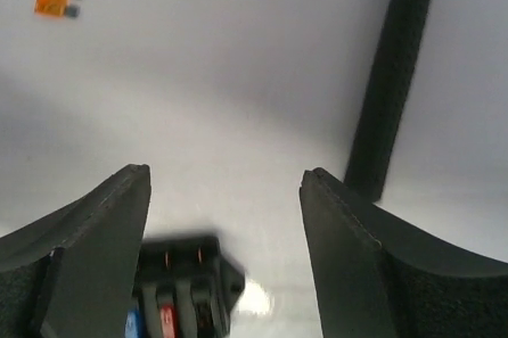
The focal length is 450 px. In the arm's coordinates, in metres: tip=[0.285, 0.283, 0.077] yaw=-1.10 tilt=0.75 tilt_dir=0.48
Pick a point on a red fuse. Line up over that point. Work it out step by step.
Red fuse: at (168, 313)
Spot straight below the gripper: (222, 143)
Gap right in the picture ≈ -0.022 m
Gap up in the picture ≈ -0.067 m
Picture right, in the arm's axes = (cos(yaw), sin(yaw)) = (cos(-1.10), sin(-1.10)) = (0.454, -0.891)
Picture up, in the arm's axes = (-sin(yaw), cos(yaw)) = (0.891, 0.454)
Move = gap right × picture right + gap up × picture up = -0.022 × (0.454, -0.891) + (-0.067) × (0.891, 0.454) = (-0.070, -0.011) m
Goal = tip + move = (0.285, 0.283) + (-0.070, -0.011) = (0.215, 0.272) m
Length of the move = √((-0.070)² + (-0.011)²) = 0.071 m
Lined up to begin with (within 0.02 m)? 0.071 ≥ 0.02, so no
